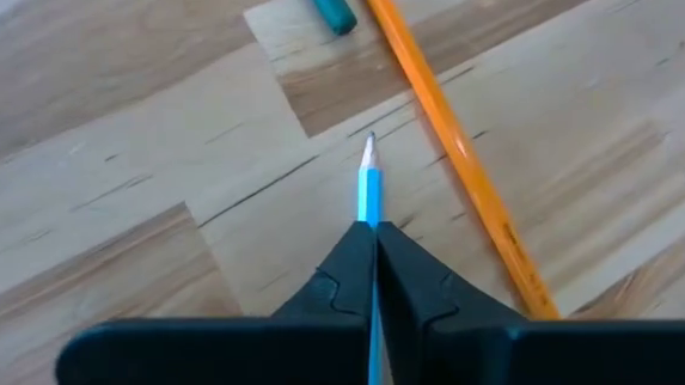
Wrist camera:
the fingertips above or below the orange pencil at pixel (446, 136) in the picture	below
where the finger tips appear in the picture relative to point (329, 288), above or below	above
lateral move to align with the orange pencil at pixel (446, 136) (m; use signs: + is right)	0.023
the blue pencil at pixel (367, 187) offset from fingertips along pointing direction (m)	0.012
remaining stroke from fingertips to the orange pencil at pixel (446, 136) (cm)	2.1
